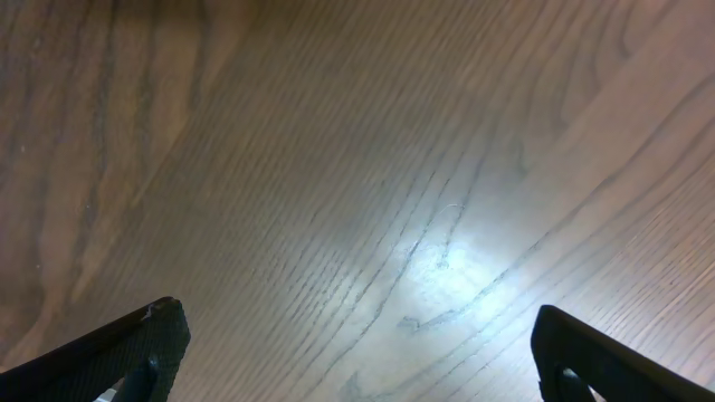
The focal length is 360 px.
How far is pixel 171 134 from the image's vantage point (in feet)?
0.64

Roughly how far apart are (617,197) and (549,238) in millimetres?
50

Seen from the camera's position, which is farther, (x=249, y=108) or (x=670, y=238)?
(x=670, y=238)

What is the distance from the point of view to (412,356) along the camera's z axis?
0.837 feet

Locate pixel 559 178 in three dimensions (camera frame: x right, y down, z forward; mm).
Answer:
(127, -13, 223)

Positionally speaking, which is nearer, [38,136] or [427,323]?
[38,136]

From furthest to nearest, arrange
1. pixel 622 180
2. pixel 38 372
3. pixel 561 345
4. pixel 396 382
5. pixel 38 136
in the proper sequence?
pixel 396 382 > pixel 622 180 > pixel 38 136 > pixel 561 345 > pixel 38 372

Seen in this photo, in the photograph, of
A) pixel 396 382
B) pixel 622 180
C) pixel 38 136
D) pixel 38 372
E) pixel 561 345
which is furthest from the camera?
pixel 396 382

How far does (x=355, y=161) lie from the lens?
20.8 cm

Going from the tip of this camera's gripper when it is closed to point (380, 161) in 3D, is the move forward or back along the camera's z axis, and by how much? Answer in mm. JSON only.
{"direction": "forward", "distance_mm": 114}

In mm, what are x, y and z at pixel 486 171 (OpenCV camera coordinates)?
(79, -17, 217)

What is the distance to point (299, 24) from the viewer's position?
183 millimetres

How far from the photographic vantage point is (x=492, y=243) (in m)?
0.23

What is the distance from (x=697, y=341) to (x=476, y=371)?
0.579ft

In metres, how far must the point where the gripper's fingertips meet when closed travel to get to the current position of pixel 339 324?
0.15

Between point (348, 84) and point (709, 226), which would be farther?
point (709, 226)

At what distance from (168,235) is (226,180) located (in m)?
0.05

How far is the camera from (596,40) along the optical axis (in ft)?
0.66

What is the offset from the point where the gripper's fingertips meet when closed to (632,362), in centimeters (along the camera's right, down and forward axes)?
(5.0, -0.6, -3.1)

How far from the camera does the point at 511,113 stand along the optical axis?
0.21 meters

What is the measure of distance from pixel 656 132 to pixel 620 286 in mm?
108

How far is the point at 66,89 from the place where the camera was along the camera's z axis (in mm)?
182

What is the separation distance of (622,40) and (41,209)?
338mm

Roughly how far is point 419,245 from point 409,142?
66mm

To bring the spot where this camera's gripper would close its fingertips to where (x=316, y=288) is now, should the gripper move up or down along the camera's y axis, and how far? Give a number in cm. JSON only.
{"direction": "down", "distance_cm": 2.2}

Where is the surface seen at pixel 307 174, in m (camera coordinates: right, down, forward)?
(-0.026, -0.014, 0.207)

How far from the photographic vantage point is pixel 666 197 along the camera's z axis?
23.5 cm
